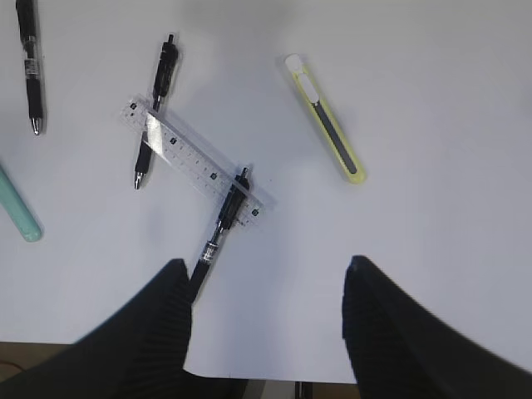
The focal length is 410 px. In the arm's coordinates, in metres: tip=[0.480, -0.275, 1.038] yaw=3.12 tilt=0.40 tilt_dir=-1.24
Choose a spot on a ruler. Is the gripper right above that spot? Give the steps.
Ruler: at (174, 141)
Spot straight below the gripper: (298, 198)
Gap right in the picture ~ -0.112 m
Gap up in the picture ~ 0.052 m
Picture right, in the arm's axes = (cos(yaw), sin(yaw)) = (cos(3.12), sin(3.12)) = (-1.000, 0.022)
Picture up, in the arm's axes = (-sin(yaw), cos(yaw)) = (-0.022, -1.000)
Move = gap right * picture right + gap up * picture up = -0.112 * (-1.000, 0.022) + 0.052 * (-0.022, -1.000) = (0.111, -0.054) m
New position = tip + move = (0.480, -0.275) + (0.111, -0.054) = (0.591, -0.329) m
Length of the move = sqrt(0.111**2 + (-0.054)**2) = 0.123 m
Lined up (within 0.02 m)? 0.123 >= 0.02, so no
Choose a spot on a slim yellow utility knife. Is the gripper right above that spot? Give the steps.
Slim yellow utility knife: at (317, 103)
Spot straight below the gripper: (298, 198)
Gap right in the picture ~ 0.016 m
Gap up in the picture ~ 0.084 m
Picture right, in the arm's axes = (cos(yaw), sin(yaw)) = (cos(3.12), sin(3.12)) = (-1.000, 0.022)
Picture up, in the arm's axes = (-sin(yaw), cos(yaw)) = (-0.022, -1.000)
Move = gap right * picture right + gap up * picture up = 0.016 * (-1.000, 0.022) + 0.084 * (-0.022, -1.000) = (-0.018, -0.084) m
New position = tip + move = (0.480, -0.275) + (-0.018, -0.084) = (0.462, -0.359) m
Length of the move = sqrt((-0.018)**2 + (-0.084)**2) = 0.086 m
Lined up (within 0.02 m)? 0.086 >= 0.02, so no
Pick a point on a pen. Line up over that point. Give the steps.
Pen: at (34, 74)
Spot straight below the gripper: (298, 198)
Gap right in the picture ~ -0.253 m
Gap up in the picture ~ 0.117 m
Picture right, in the arm's axes = (cos(yaw), sin(yaw)) = (cos(3.12), sin(3.12)) = (-1.000, 0.022)
Picture up, in the arm's axes = (-sin(yaw), cos(yaw)) = (-0.022, -1.000)
Move = gap right * picture right + gap up * picture up = -0.253 * (-1.000, 0.022) + 0.117 * (-0.022, -1.000) = (0.250, -0.123) m
New position = tip + move = (0.480, -0.275) + (0.250, -0.123) = (0.730, -0.398) m
Length of the move = sqrt(0.250**2 + (-0.123)**2) = 0.279 m
Lined up to begin with (within 0.02 m)? 0.279 >= 0.02, so no
